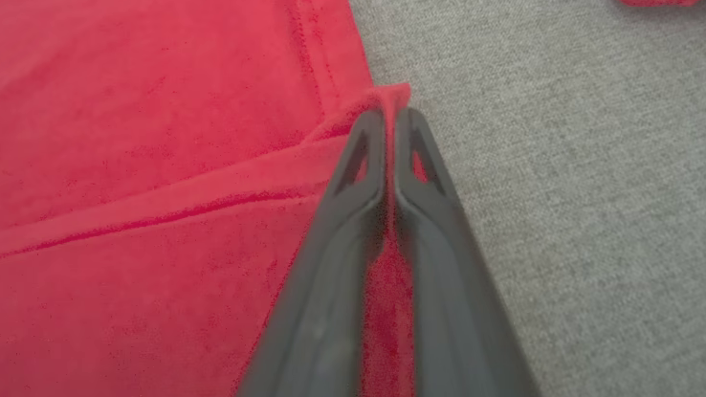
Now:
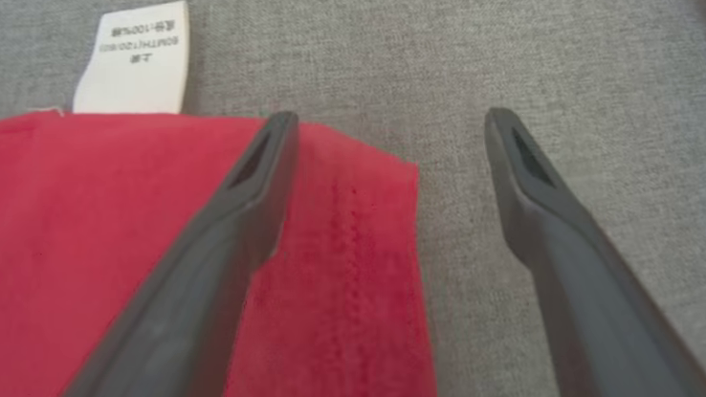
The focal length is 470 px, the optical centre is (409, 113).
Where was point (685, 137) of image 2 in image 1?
out of view
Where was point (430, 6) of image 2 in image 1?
out of view
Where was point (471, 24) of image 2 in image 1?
out of view
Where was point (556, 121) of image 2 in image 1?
out of view
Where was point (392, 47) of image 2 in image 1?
out of view
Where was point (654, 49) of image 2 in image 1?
out of view
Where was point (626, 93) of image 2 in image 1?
out of view
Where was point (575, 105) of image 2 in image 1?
out of view
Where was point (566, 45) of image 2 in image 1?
out of view
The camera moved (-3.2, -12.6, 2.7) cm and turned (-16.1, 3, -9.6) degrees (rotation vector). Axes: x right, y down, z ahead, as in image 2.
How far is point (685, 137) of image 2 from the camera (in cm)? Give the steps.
Same point in image 1: out of view, so can't triangulate
Depth ≈ 13.3 cm
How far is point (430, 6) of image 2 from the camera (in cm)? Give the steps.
Same point in image 1: out of view, so can't triangulate
Depth ≈ 14.3 cm
